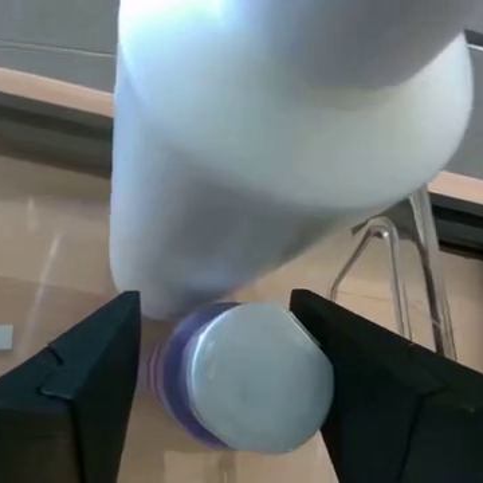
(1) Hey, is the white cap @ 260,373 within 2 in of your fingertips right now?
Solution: yes
